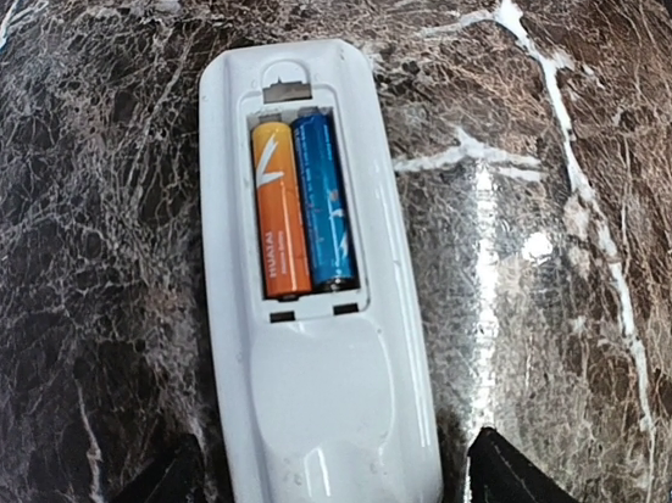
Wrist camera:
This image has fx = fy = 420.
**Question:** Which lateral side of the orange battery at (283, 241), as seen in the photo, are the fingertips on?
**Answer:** right

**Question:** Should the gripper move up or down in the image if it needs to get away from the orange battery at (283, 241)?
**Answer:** down

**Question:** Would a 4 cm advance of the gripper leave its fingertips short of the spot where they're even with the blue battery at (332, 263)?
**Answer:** no

